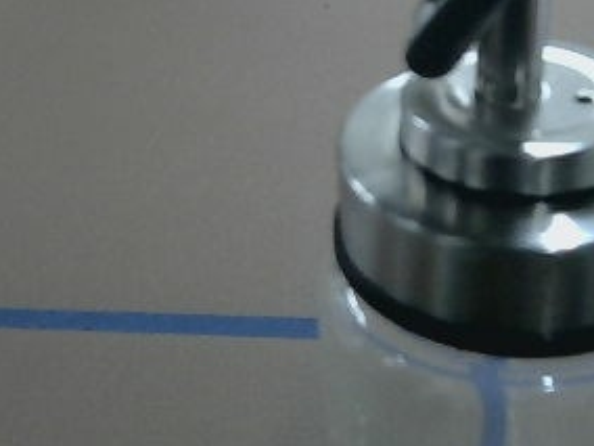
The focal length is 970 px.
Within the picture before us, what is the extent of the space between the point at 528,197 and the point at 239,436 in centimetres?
20.7

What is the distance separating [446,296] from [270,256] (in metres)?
0.258

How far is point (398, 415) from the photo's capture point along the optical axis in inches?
5.32

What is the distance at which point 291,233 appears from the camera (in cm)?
38.5

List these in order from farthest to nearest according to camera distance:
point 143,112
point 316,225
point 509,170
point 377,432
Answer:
point 143,112 → point 316,225 → point 377,432 → point 509,170

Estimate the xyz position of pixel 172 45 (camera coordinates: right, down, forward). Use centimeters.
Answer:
(-6.6, -9.5, 52.0)

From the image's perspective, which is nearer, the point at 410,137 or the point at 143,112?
the point at 410,137

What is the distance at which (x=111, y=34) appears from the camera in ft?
1.756

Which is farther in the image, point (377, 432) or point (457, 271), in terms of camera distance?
point (377, 432)

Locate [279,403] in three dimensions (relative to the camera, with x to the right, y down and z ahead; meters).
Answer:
(-0.006, 0.058, 0.315)

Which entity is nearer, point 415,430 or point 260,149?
point 415,430

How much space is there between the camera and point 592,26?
1.677 feet

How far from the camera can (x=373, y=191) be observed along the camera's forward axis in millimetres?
122

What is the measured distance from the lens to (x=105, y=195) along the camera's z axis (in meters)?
0.413

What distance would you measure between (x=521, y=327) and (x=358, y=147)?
3.2 centimetres

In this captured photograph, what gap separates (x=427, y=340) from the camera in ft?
0.406

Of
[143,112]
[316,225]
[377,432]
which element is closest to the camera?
[377,432]

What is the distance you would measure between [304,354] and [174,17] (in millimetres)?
276

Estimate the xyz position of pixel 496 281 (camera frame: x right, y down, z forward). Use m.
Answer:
(0.024, 0.007, 0.114)

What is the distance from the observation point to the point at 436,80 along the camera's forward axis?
12.7 centimetres

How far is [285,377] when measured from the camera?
12.75 inches

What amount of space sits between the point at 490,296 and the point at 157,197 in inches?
12.08

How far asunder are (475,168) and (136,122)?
35.9cm
